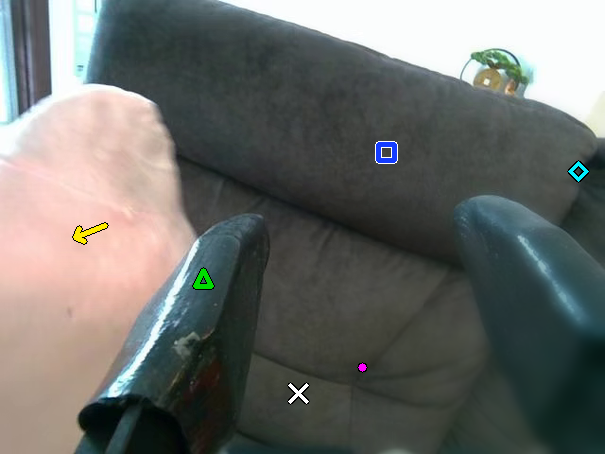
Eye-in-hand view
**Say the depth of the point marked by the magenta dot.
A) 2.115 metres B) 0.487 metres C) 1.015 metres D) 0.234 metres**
B

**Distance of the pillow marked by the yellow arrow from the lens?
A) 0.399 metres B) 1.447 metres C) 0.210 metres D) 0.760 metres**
C

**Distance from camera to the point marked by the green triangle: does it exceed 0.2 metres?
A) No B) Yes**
A

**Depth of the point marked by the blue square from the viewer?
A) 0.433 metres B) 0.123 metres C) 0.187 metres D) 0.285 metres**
A

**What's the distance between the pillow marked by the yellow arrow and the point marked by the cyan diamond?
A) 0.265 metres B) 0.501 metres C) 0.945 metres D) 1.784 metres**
B

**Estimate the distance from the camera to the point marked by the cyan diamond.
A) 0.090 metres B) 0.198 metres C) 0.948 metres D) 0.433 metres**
D

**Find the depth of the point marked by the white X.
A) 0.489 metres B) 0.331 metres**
A

